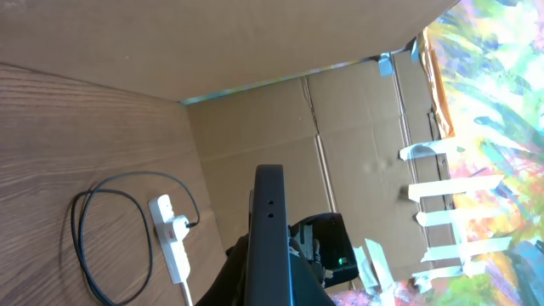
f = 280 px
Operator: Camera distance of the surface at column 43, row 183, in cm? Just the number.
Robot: 37.7
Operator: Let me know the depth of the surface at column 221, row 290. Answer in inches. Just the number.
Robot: 2.4
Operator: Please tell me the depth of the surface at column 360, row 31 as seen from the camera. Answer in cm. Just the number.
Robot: 61.7
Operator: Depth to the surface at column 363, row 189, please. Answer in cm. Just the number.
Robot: 99.8
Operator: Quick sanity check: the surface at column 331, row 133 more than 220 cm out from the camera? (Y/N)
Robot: N
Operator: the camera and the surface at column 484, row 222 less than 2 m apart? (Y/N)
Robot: Y
